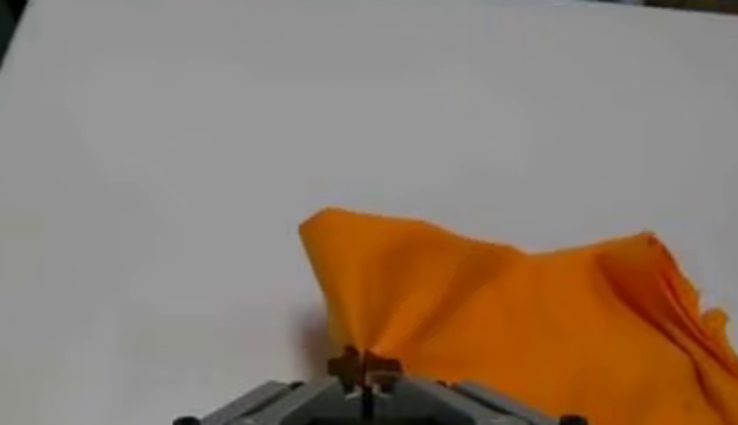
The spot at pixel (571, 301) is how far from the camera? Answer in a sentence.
The spot at pixel (571, 301) sits 0.350 m from the camera.
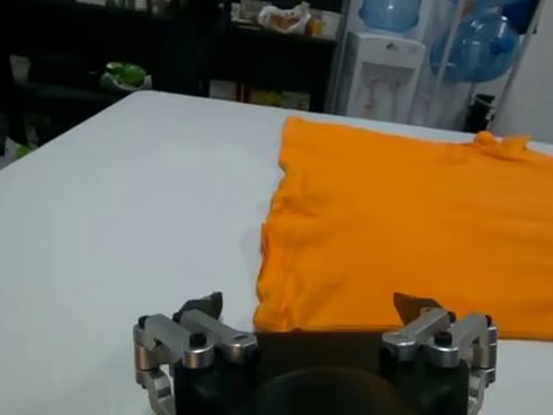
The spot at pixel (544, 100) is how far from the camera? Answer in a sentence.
The spot at pixel (544, 100) sits 2.037 m from the camera.
